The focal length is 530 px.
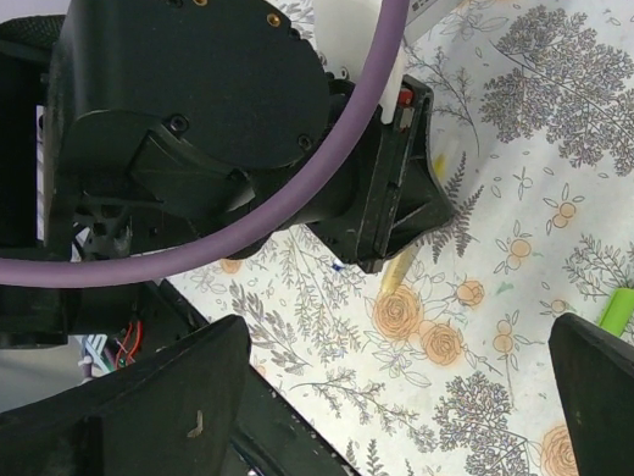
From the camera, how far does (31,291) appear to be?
1.466ft

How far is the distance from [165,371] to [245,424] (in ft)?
1.19

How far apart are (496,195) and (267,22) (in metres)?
0.22

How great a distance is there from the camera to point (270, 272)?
44.8cm

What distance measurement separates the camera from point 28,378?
26.22 inches

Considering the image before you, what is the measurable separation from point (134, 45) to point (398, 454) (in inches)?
12.01

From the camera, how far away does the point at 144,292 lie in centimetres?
53.6

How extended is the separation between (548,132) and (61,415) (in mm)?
308

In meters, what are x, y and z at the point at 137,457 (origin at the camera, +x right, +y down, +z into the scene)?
(-0.030, 0.037, 0.092)

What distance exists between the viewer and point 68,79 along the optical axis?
14.9cm

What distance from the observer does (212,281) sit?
1.608ft

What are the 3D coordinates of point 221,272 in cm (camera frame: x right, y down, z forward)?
(-8.2, 3.1, 48.4)

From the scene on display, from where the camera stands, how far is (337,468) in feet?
1.25

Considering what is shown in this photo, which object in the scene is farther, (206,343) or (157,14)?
(157,14)

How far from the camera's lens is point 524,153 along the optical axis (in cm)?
32.3

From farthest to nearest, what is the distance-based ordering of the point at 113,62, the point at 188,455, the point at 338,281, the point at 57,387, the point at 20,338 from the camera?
the point at 57,387
the point at 20,338
the point at 338,281
the point at 113,62
the point at 188,455

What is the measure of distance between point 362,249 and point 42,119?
144mm

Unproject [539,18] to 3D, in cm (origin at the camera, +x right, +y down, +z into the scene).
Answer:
(14.4, -14.2, 32.8)

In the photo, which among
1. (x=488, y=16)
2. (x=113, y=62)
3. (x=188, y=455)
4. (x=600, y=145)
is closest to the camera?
(x=188, y=455)

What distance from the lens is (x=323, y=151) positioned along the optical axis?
0.15 metres

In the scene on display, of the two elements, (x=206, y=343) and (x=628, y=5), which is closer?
(x=206, y=343)

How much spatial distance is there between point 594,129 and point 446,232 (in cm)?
11.2

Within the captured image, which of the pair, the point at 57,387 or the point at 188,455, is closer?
the point at 188,455
